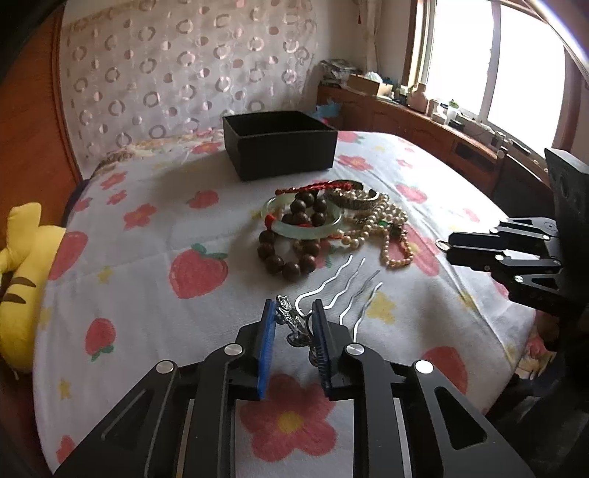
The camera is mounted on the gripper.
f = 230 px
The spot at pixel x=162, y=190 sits 24.3 cm from the camera.
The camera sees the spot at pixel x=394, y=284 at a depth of 16.8 cm.
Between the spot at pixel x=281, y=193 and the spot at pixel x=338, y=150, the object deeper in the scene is the spot at pixel x=338, y=150.
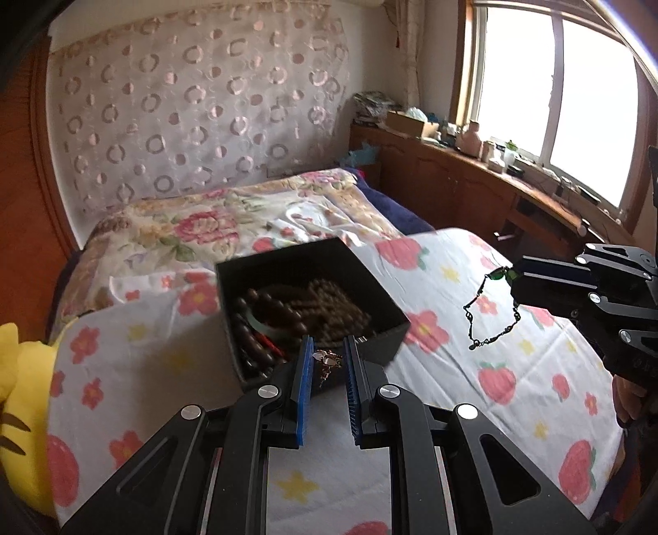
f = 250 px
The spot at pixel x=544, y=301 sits 9.4 cm from the camera.
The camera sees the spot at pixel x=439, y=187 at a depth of 139.8 cm.
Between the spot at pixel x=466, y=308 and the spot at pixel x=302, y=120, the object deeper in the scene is the spot at pixel x=302, y=120.
